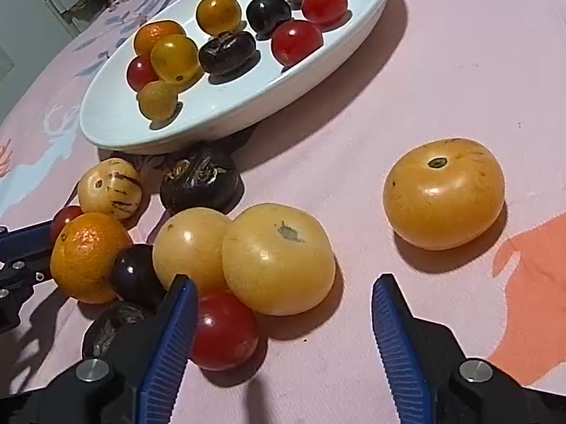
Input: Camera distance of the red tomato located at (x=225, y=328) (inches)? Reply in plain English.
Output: The red tomato located at (x=225, y=328) is at a depth of 5.8 in.
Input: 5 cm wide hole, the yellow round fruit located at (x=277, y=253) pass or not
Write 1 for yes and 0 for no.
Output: 1
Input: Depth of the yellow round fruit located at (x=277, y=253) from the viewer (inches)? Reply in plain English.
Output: Measured from the camera, the yellow round fruit located at (x=277, y=253) is 5.9 in away.
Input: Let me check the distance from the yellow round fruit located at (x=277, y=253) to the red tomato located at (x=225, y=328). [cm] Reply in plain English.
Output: The straight-line distance between the yellow round fruit located at (x=277, y=253) and the red tomato located at (x=225, y=328) is 3.2 cm.
